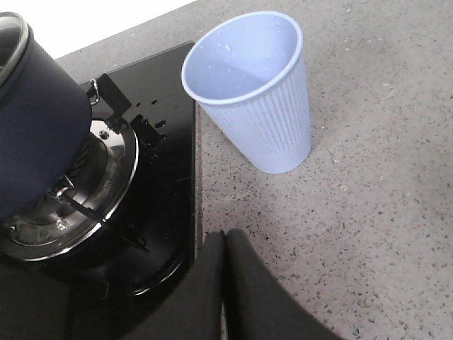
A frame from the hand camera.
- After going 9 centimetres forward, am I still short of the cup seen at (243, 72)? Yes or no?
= yes
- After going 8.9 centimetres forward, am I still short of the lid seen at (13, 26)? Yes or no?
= yes
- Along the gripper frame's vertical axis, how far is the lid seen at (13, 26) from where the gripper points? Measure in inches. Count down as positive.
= -2.9
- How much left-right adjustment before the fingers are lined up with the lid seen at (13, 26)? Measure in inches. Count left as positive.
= +7.0
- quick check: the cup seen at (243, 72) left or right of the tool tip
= right
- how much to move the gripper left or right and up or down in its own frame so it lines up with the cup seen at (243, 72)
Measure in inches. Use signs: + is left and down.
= -0.5, -1.6
